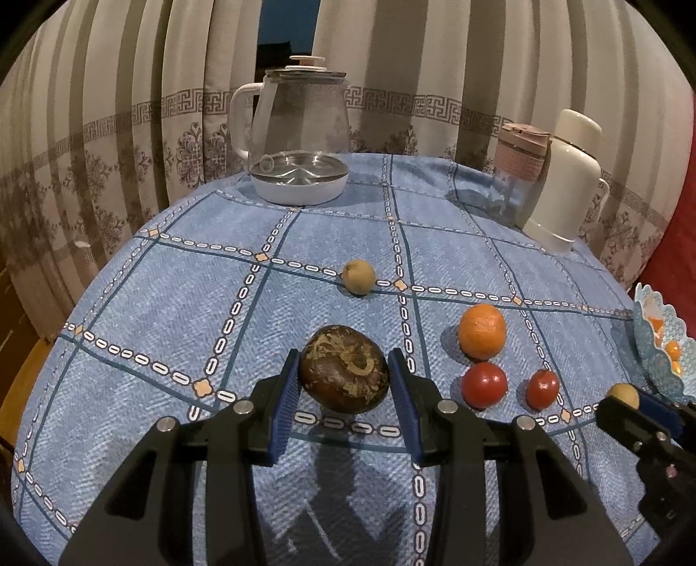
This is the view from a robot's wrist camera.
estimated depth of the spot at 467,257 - 0.28 m
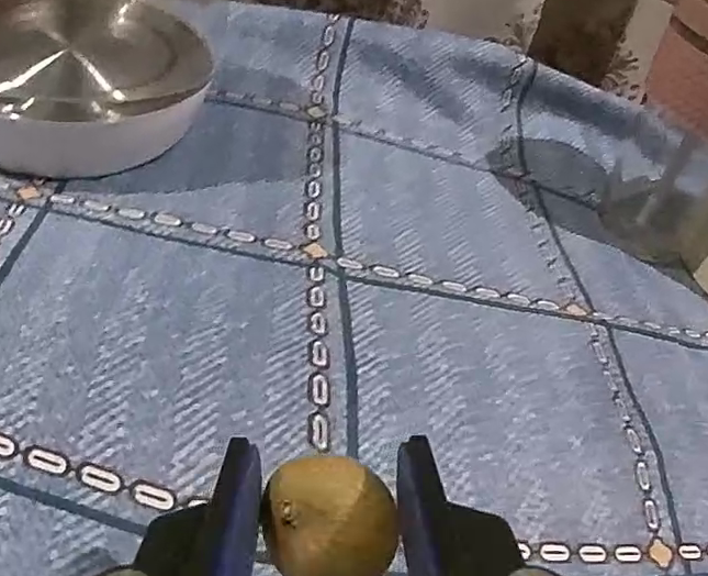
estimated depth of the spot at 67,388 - 0.19 m
